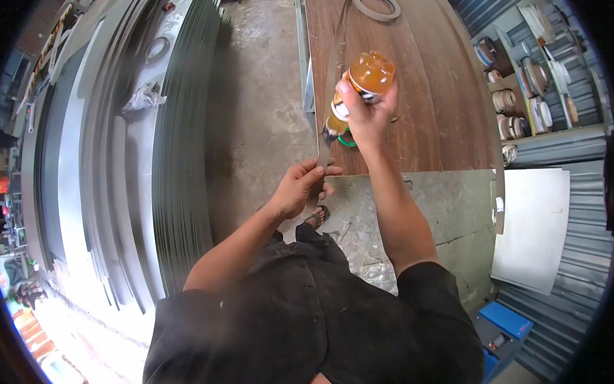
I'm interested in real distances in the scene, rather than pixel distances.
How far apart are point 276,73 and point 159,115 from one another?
92.7 cm

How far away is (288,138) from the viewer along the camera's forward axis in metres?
1.365

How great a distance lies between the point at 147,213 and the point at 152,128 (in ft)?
1.307

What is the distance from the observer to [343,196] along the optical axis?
4.685ft

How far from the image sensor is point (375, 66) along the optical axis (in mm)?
195

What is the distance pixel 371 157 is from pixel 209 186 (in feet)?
4.268

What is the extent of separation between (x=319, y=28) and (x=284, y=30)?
1.233 m

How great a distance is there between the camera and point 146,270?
74.3 cm

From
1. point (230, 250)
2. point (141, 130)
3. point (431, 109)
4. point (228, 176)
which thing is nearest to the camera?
point (230, 250)

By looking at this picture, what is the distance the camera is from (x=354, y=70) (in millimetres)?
218

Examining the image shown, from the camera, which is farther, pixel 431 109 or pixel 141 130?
pixel 141 130

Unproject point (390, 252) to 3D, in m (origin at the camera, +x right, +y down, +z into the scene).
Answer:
(0.151, 0.109, 0.343)

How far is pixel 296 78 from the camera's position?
1394 mm

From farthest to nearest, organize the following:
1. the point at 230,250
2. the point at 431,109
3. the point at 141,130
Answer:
the point at 141,130 > the point at 431,109 > the point at 230,250

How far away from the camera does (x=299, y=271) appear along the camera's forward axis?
372 mm

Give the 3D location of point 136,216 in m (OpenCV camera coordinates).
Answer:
(-0.806, 0.128, 0.738)

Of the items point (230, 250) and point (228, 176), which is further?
point (228, 176)

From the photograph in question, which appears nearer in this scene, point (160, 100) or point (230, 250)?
point (230, 250)

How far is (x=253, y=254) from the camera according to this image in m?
0.352

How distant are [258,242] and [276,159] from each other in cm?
109.0

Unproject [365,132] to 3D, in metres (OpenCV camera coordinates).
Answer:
(0.082, -0.081, 0.272)

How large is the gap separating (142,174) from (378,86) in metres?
0.984

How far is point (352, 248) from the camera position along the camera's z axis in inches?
57.19
